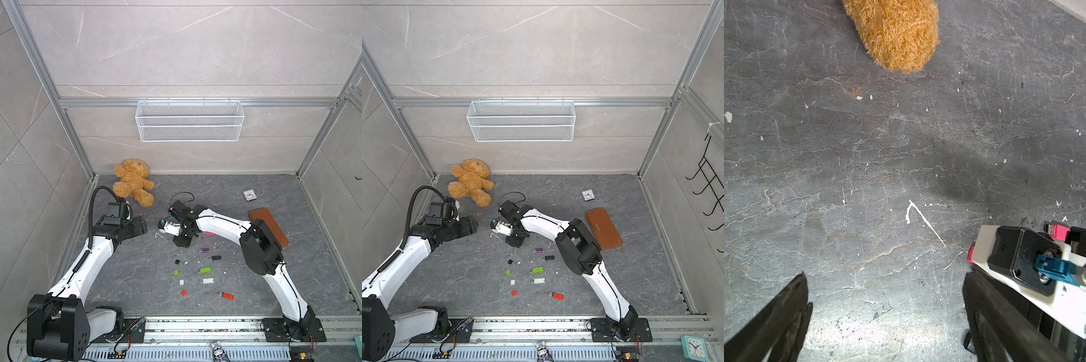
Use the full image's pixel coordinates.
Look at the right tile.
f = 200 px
In which lateral direction, left or right, does the pink drive at pixel <1058, 231> sit relative to the gripper? For the pink drive at pixel <1058, 231>, it's right.
What left-right shift would put the TCP in line with the teddy bear at pixel <893, 34>? It comes to 0.5 centimetres right.
Tell me whether the jaws would still fall short of the teddy bear at pixel <893, 34> once pushed 8.8 centimetres along their axis. Write 1 for yes and 0 for no. 1
gripper pushed 9 centimetres where it points... still short of the pink drive at pixel <1058, 231>? Write 1 for yes and 0 for no. 1
vertical distance from gripper axis to the teddy bear at pixel <893, 34> (tool frame)? A correction of 10.9 centimetres up.
